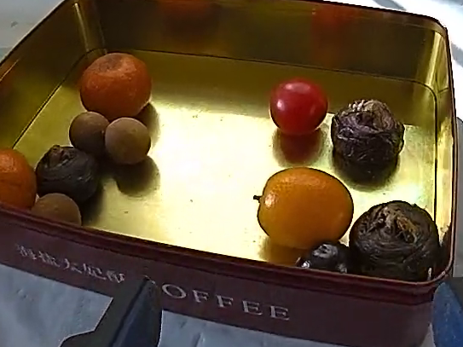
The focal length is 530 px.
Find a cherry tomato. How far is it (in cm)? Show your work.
Position in the image: (296, 104)
Endpoints: (270, 106), (327, 106)
Size in pixels = 327 − 270 = 57 px
True size ≈ 3.0 cm
Distance = focal length × true size ÷ size in pixels = 530 × 3.0 ÷ 57 = 27.9 cm
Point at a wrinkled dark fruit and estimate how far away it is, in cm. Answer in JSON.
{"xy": [68, 173], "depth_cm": 23.8}
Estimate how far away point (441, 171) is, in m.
0.241
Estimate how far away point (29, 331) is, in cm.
19.9
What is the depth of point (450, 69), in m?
0.250
